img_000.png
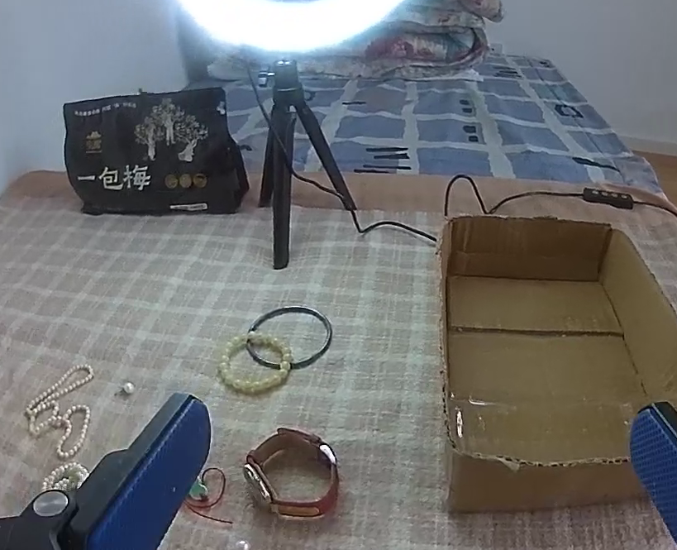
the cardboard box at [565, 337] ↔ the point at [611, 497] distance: 16.5 cm.
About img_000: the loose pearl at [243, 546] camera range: 27.1 cm.
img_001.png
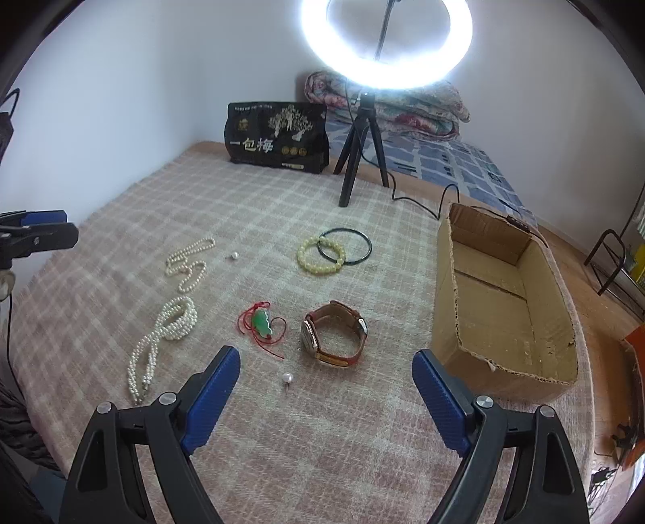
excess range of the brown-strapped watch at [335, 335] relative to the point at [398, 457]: 7.8 cm.
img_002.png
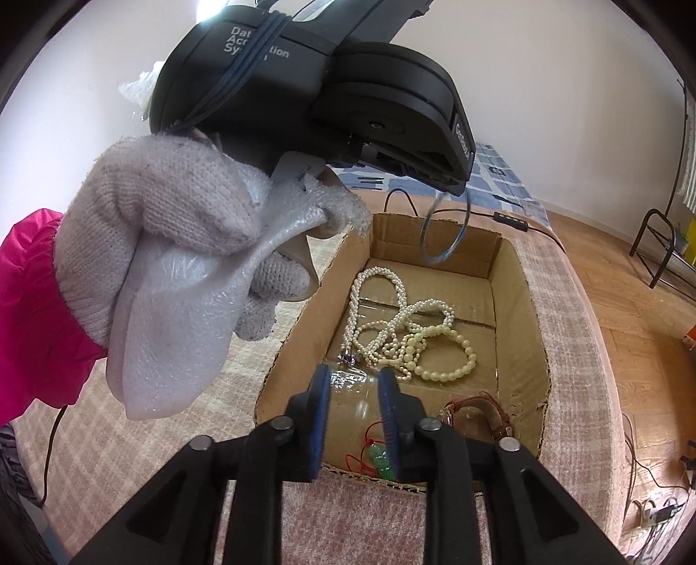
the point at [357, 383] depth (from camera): 21.1 cm.
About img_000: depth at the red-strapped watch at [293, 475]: 31.5 cm.
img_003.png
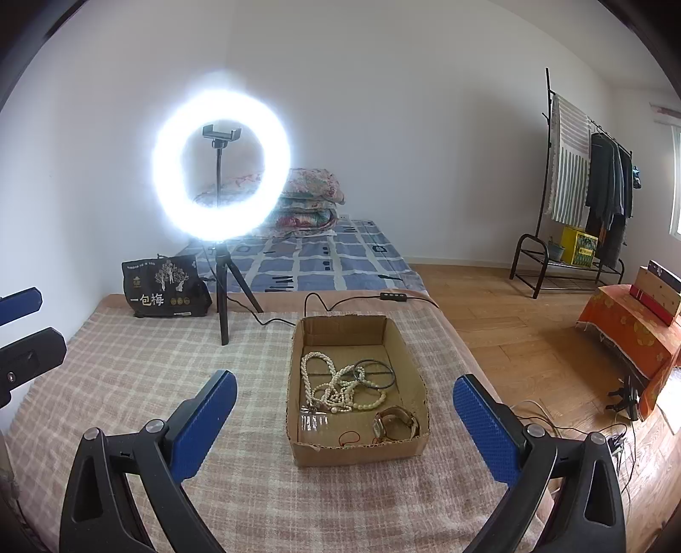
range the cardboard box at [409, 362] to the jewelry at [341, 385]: 11.4 cm.
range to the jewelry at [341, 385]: 40.1 cm.
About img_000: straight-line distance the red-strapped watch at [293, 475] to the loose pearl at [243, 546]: 6.1 cm.
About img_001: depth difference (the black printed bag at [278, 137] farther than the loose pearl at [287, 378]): 25.7 cm.
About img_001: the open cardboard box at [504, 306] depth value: 26.6 cm.
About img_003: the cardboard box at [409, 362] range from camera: 38.2 cm.
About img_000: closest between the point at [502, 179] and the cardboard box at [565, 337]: The cardboard box at [565, 337].
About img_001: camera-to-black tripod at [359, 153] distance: 37.9 cm.
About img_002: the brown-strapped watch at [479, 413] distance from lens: 17.9 cm.
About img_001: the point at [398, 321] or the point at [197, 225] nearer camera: The point at [398, 321].
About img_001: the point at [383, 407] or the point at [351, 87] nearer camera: The point at [383, 407].
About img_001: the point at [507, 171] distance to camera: 120.6 cm.
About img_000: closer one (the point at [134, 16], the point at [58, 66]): The point at [58, 66].
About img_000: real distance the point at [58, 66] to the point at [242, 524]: 82.6 cm.
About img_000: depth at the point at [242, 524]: 28.6 cm.
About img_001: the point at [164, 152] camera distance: 49.1 cm.
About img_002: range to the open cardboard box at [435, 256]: 30.6 cm.
